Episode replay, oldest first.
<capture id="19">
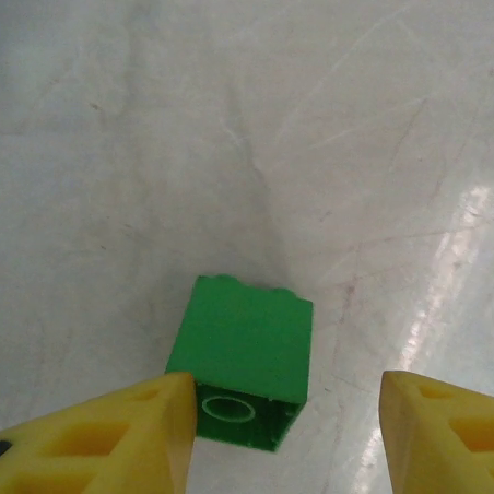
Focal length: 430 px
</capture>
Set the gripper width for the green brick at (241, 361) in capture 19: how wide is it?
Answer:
~32 mm
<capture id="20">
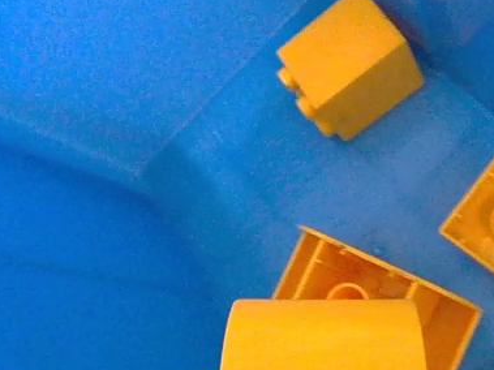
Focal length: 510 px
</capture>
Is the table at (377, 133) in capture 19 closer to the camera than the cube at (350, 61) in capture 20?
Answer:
Yes
